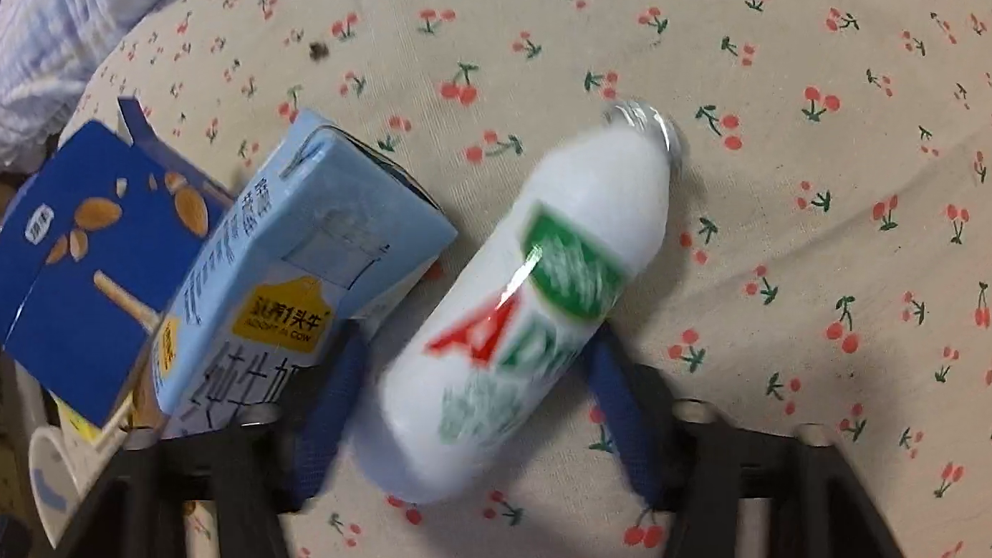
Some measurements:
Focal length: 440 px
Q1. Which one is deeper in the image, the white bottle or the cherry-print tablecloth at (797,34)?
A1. The cherry-print tablecloth.

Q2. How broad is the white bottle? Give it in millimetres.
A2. Approximately 33 mm.

